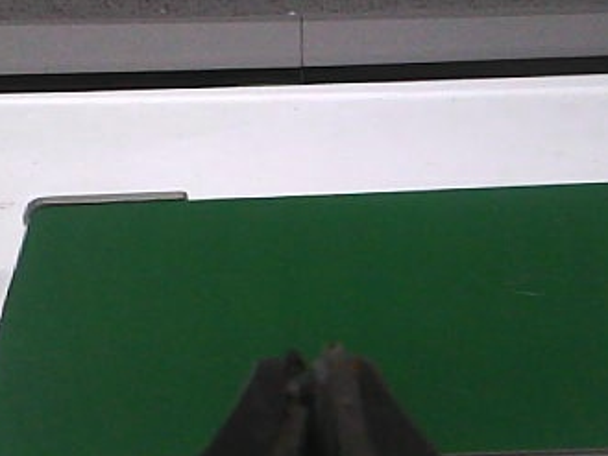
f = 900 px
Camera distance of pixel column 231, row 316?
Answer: Somewhere near 39.2cm.
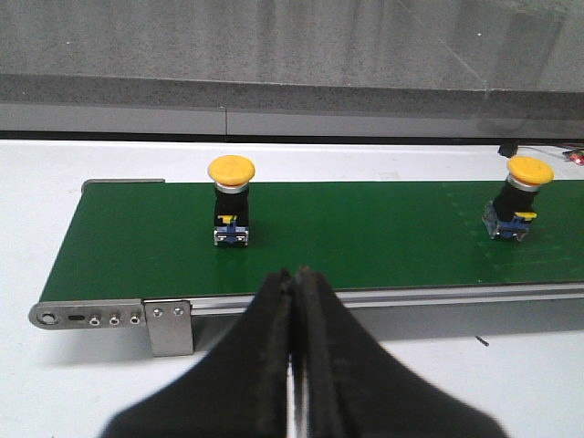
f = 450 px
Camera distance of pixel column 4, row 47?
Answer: Somewhere near 61.8cm.
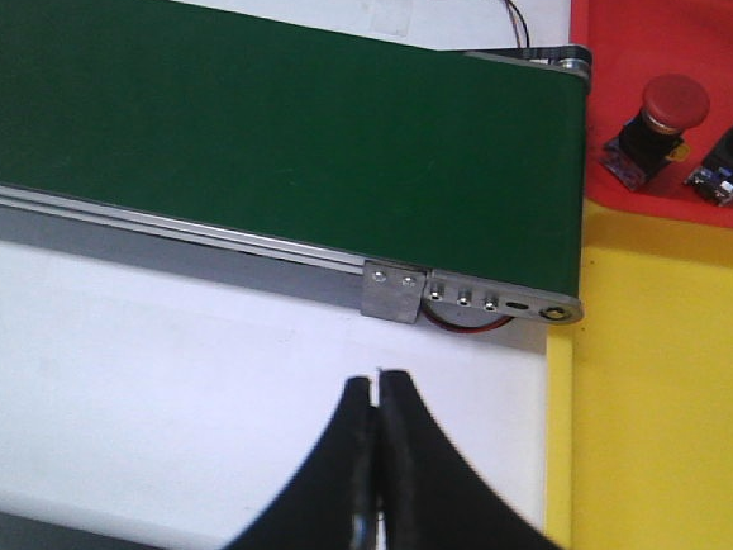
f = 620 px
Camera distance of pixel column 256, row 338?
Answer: Somewhere near 37.0cm.
